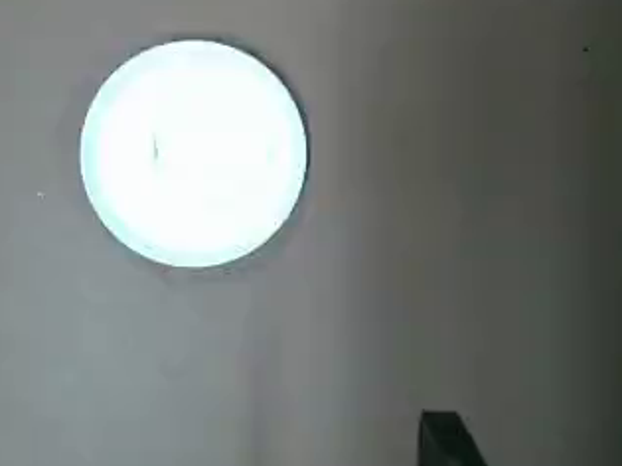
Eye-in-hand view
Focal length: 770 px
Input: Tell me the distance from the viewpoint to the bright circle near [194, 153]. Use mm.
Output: 628
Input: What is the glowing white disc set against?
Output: The glowing white disc is on a plain grey surface.
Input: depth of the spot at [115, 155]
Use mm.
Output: 620
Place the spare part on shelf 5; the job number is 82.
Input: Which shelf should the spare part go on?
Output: The spare part should go on shelf 5.
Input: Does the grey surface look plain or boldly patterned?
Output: Plain, with soft shading
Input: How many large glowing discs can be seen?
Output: There is one large glowing disc.
